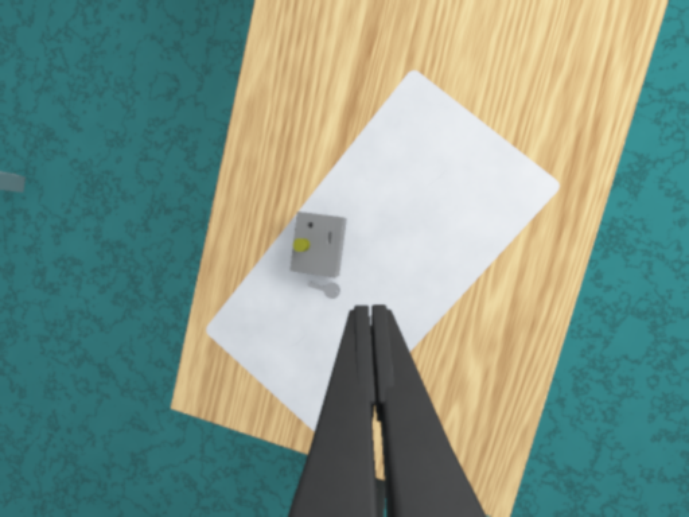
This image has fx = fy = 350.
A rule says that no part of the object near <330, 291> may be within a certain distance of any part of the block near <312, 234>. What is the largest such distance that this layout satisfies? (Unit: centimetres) 1.1
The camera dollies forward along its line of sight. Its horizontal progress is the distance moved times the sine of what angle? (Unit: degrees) 9
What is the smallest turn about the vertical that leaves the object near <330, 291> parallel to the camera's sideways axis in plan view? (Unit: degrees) 15
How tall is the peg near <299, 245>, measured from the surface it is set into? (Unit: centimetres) 2.1
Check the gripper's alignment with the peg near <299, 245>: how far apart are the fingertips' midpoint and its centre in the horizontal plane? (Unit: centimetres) 11.3
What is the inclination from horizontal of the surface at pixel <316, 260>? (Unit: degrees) 0
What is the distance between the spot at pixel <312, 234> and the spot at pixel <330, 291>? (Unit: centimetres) 8.5
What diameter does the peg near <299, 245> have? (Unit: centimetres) 1.8
